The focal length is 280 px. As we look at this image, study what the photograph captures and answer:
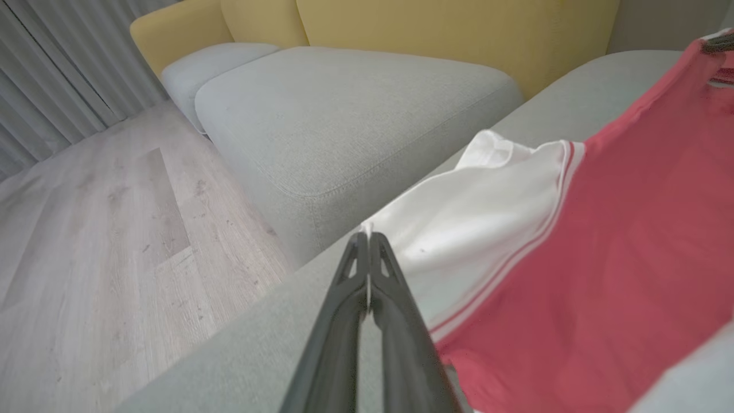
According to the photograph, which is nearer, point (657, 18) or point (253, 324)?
point (253, 324)

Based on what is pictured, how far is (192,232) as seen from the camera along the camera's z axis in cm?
99.1

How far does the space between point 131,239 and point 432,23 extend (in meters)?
1.273

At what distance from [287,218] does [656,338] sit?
1.437 feet

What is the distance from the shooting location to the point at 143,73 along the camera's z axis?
2.468 metres

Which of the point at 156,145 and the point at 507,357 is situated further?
the point at 156,145

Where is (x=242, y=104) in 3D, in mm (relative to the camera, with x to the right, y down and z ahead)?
(-332, -306, 738)

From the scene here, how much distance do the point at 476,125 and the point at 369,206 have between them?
0.855 feet

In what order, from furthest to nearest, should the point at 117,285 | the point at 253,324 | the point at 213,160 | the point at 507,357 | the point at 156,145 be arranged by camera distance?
the point at 156,145 → the point at 213,160 → the point at 117,285 → the point at 253,324 → the point at 507,357

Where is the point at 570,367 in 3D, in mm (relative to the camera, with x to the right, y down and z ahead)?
(123, 90, 163)

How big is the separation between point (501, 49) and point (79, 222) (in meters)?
1.821

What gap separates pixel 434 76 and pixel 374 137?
0.227m

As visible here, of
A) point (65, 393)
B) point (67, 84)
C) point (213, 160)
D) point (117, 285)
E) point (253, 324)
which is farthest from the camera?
point (67, 84)

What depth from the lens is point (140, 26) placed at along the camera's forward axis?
72.19 inches

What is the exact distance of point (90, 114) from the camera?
2.367 metres

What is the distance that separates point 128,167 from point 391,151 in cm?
185.8

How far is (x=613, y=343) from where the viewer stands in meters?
0.168

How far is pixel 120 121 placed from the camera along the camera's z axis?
2.520 metres

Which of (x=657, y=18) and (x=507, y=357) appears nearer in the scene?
(x=507, y=357)

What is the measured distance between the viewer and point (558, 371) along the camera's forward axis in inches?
6.41

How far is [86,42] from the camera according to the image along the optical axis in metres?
2.150

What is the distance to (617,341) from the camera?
169 millimetres

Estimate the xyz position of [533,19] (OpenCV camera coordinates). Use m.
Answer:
(0.335, -0.404, 0.546)
